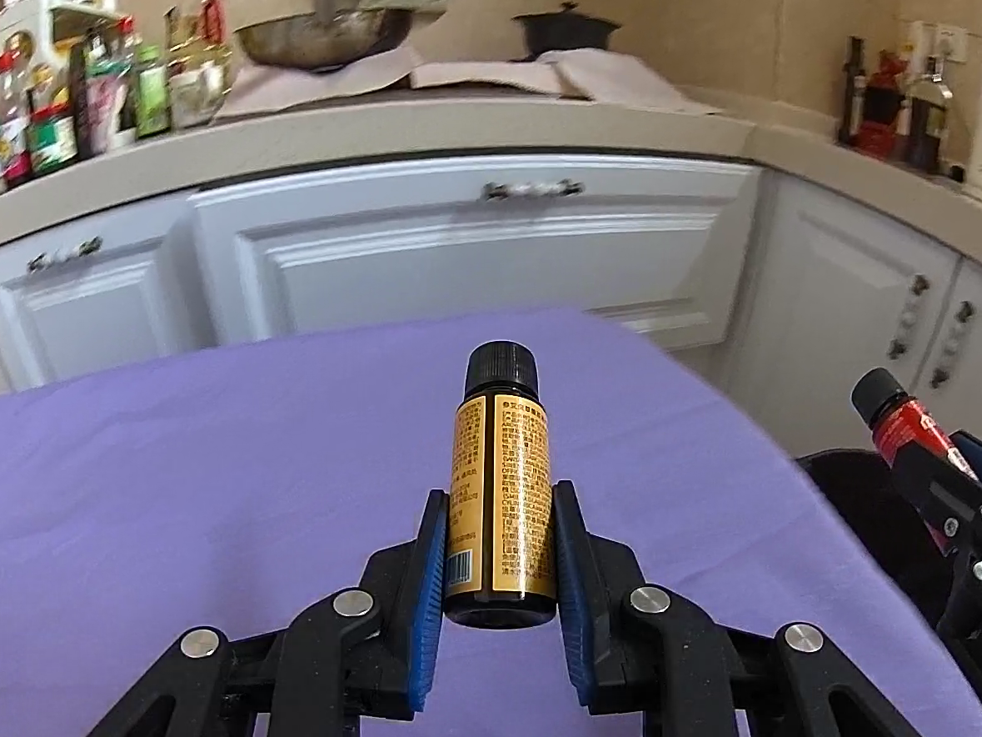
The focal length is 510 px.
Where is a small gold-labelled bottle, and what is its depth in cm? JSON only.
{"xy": [500, 486], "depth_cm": 10.7}
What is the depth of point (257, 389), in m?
0.34
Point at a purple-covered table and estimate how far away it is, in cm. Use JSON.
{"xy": [158, 486], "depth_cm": 25.4}
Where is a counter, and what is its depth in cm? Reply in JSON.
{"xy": [409, 126], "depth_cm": 52.2}
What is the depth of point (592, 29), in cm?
74.9
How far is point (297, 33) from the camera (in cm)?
57.6
